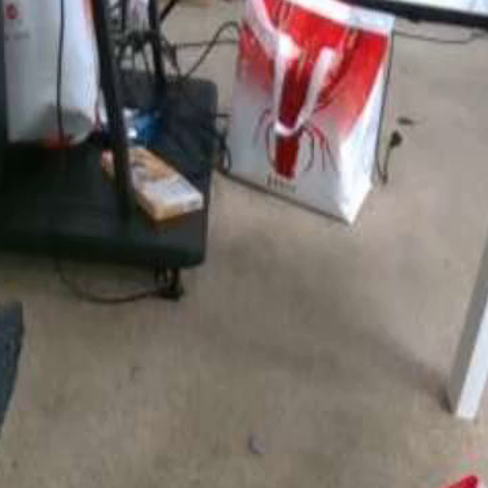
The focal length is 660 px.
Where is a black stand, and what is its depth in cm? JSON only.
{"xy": [16, 197], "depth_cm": 103.3}
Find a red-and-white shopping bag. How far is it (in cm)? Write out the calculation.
Pixel: (311, 55)
Endpoints: (235, 84), (381, 105)
Size in pixels = √((381 - 235)² + (105 - 84)²) = 148 px
Actual size ≈ 28.5 cm
Depth = focal length × actual size / size in pixels = 660 × 28.5 / 148 = 127.1 cm
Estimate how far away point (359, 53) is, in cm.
119.6
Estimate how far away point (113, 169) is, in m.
1.018
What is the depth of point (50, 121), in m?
1.094
